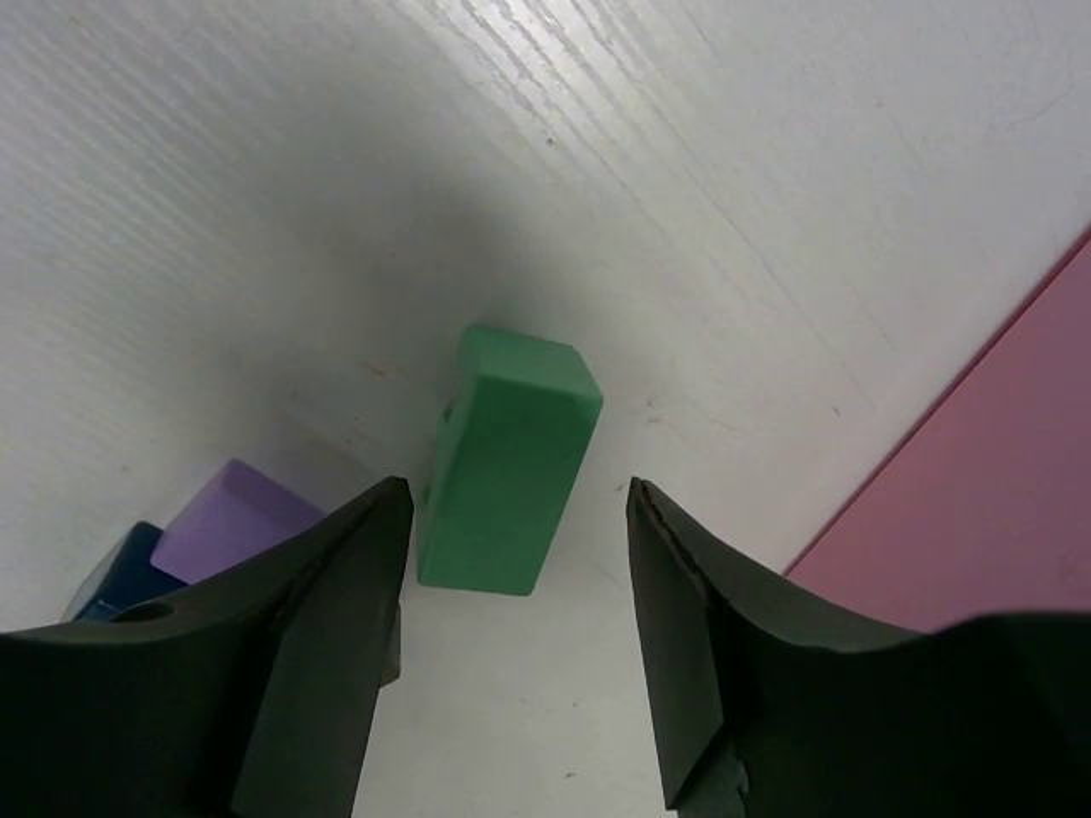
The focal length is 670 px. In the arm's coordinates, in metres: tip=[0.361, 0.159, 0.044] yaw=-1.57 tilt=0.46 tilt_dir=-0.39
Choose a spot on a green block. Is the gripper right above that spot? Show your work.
Green block: pixel (520, 418)
Where the gripper would land: (515, 485)
Offset right in the picture ≈ 0.001 m
Offset up in the picture ≈ 0.017 m
Picture right, in the arm's axes = (cos(yaw), sin(yaw)) = (cos(-1.57), sin(-1.57)) = (0.001, -1.000)
Picture up, in the arm's axes = (-sin(yaw), cos(yaw)) = (1.000, 0.001)
Move = offset right × picture right + offset up × picture up = 0.001 × (0.001, -1.000) + 0.017 × (1.000, 0.001) = (0.017, -0.001) m
Goal = tip + move = (0.361, 0.159) + (0.017, -0.001) = (0.378, 0.158) m
Length of the move = √(0.017² + (-0.001)²) = 0.017 m
Lined up (within 0.02 m)? 0.017 < 0.02, so yes
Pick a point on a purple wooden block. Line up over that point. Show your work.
Purple wooden block: pixel (244, 512)
Where the gripper would land: (515, 485)
Offset right in the picture ≈ -0.064 m
Offset up in the picture ≈ -0.012 m
Picture right, in the arm's axes = (cos(yaw), sin(yaw)) = (cos(-1.57), sin(-1.57)) = (0.001, -1.000)
Picture up, in the arm's axes = (-sin(yaw), cos(yaw)) = (1.000, 0.001)
Move = offset right × picture right + offset up × picture up = -0.064 × (0.001, -1.000) + (-0.012) × (1.000, 0.001) = (-0.012, 0.064) m
Goal = tip + move = (0.361, 0.159) + (-0.012, 0.064) = (0.349, 0.223) m
Length of the move = √((-0.012)² + 0.064²) = 0.065 m
Lined up before moving (within 0.02 m)? 0.065 ≥ 0.02, so no
